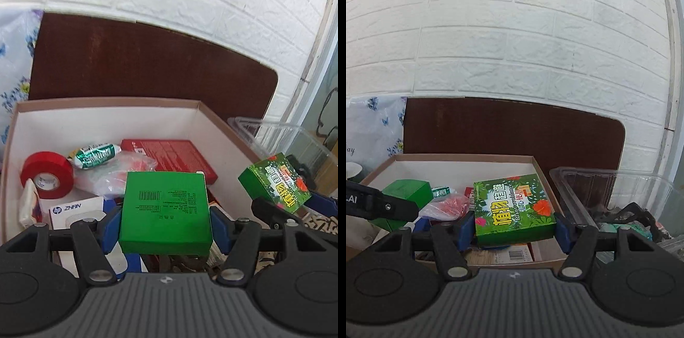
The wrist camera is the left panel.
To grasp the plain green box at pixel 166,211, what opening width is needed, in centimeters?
5.5 centimeters

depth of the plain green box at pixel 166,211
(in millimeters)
137 millimeters

